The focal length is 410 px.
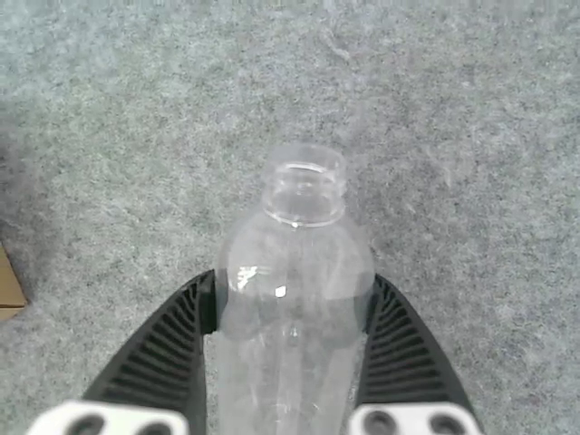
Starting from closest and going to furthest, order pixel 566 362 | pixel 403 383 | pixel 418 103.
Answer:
pixel 403 383 → pixel 566 362 → pixel 418 103

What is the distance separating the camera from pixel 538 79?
0.24 meters

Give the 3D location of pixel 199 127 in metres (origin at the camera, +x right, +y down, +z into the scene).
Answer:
(-0.059, -0.054, 0.242)

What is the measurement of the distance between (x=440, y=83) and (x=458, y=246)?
0.322 ft

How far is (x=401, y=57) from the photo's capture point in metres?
0.25

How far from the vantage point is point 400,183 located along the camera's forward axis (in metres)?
0.23

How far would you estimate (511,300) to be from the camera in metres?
0.21

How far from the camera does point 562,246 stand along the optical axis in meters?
0.22

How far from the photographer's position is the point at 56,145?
242 mm

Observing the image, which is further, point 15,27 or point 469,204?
point 15,27

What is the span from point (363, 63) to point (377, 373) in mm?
205

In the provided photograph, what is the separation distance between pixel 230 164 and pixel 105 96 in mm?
91

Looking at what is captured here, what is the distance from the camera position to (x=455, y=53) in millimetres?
250

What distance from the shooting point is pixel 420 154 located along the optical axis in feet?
0.77

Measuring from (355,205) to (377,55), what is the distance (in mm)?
97

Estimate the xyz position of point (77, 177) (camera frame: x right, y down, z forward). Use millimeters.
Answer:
(-128, -24, 237)

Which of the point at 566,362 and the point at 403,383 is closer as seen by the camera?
the point at 403,383

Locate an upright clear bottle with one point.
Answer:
(304, 246)
